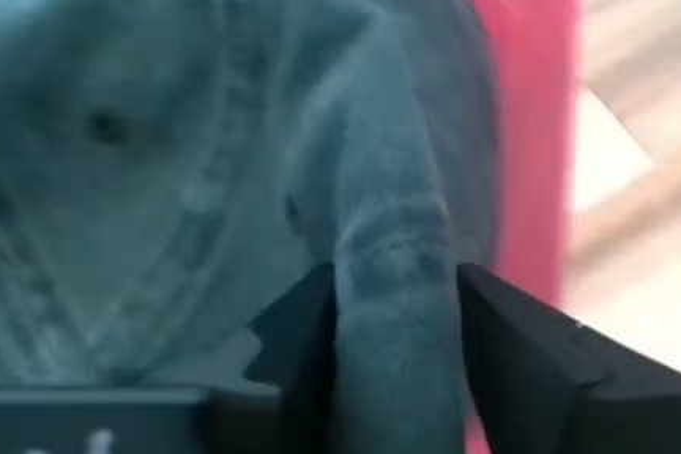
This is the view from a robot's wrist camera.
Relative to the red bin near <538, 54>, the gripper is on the left.
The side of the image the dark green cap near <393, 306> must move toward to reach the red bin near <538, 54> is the right.
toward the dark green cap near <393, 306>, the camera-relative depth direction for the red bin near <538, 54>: closer
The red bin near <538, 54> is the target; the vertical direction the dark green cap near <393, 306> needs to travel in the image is up.
